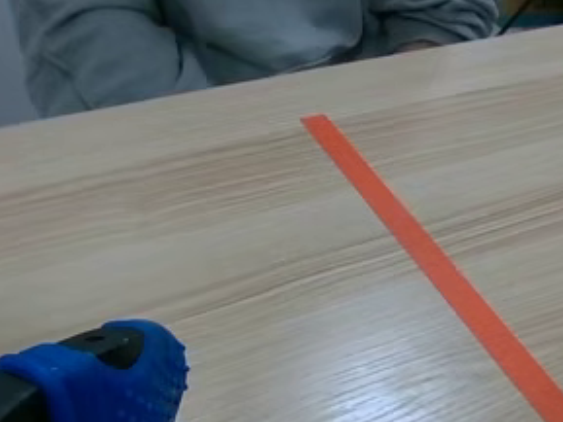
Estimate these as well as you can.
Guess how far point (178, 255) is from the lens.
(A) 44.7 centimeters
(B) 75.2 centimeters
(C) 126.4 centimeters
A
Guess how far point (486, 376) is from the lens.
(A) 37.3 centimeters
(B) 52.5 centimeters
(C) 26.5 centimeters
A
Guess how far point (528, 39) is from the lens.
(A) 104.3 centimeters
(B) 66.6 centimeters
B
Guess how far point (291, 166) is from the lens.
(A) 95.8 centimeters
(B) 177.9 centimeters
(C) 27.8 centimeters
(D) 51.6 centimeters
D
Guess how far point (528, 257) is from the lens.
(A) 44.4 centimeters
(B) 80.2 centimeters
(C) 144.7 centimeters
A
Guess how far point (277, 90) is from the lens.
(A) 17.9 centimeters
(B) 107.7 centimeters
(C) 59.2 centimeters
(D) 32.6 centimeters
C
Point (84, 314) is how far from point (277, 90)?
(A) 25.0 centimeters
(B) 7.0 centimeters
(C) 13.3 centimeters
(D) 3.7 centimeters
A
